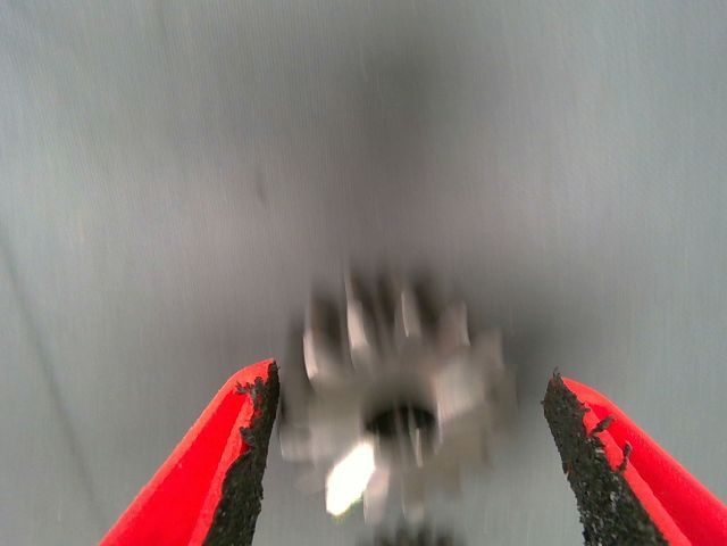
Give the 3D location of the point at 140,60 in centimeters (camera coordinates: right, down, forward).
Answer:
(-4.6, -4.4, 8.8)

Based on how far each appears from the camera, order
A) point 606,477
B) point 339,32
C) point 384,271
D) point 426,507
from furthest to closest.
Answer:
1. point 426,507
2. point 384,271
3. point 339,32
4. point 606,477

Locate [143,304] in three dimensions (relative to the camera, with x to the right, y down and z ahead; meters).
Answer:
(-0.055, 0.006, 0.107)

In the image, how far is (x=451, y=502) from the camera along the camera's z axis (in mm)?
142

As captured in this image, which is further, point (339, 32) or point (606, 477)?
point (339, 32)

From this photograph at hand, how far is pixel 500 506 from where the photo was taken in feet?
0.477

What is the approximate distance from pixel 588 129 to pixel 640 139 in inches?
0.54

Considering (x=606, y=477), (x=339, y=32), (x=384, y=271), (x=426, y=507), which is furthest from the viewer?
(x=426, y=507)

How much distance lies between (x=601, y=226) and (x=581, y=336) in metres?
0.032

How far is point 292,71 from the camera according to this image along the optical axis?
0.092 metres

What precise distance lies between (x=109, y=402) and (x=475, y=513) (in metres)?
0.116

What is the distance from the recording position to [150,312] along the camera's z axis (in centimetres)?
10.8

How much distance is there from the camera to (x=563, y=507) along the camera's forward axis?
0.491 feet

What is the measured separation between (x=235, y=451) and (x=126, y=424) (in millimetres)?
69

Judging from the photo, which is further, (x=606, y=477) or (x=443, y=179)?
(x=443, y=179)

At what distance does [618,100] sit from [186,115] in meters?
0.097

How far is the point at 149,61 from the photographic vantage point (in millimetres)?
88

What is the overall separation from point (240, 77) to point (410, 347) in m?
0.068

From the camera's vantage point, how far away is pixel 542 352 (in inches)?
4.98

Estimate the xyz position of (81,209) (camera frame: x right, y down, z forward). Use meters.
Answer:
(-0.064, -0.015, 0.097)

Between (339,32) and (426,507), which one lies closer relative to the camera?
(339,32)

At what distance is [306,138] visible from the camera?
97 mm

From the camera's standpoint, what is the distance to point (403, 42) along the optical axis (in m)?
0.093
